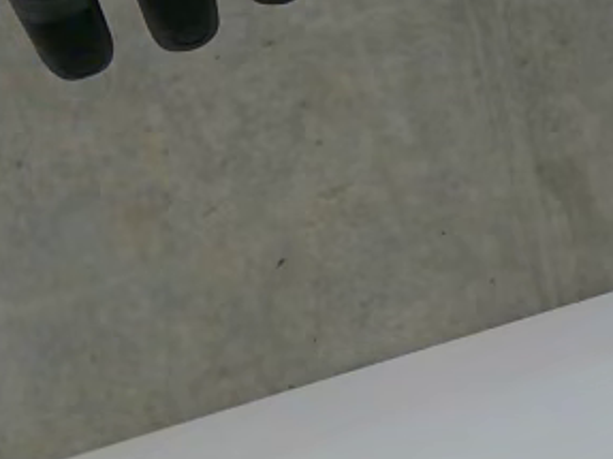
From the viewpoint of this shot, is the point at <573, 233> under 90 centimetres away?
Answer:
yes
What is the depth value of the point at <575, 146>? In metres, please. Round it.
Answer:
0.68 metres
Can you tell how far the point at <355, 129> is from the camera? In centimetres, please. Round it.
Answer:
66 centimetres
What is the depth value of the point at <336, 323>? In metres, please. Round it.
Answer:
0.67 metres
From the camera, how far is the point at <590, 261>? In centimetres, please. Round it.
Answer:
68 centimetres
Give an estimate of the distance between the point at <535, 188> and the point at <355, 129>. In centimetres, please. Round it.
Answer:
15 centimetres
